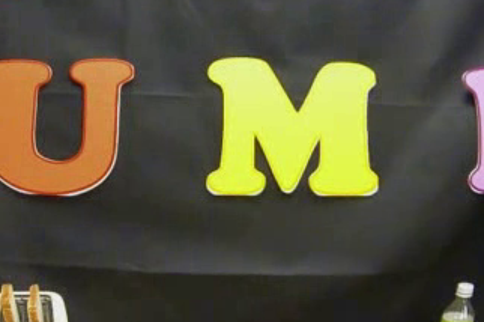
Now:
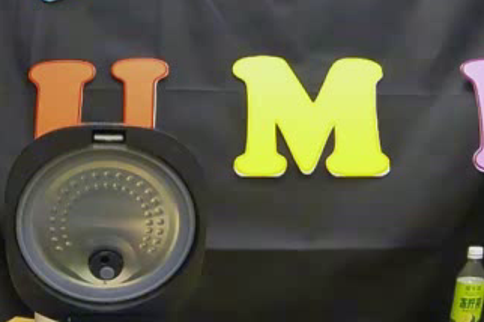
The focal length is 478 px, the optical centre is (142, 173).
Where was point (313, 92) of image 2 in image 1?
[297, 100]
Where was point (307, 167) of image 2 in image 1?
[288, 185]
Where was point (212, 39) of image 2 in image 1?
[186, 38]
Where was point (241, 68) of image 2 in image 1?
[217, 71]
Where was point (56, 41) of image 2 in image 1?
[8, 36]
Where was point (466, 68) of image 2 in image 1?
[468, 78]
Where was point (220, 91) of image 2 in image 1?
[192, 97]
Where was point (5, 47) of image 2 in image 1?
out of view
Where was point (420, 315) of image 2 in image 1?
out of view
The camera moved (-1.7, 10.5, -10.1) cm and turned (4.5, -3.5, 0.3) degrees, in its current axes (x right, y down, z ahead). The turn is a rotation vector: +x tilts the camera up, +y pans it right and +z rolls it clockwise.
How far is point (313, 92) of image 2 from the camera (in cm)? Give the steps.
Match in image 1: (297, 100)
Lens distortion: too large to triangulate
Depth by eye ~ 96.5 cm
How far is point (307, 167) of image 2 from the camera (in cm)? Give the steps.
Match in image 1: (288, 185)
Lens distortion: too large to triangulate
Depth by eye ~ 95.2 cm
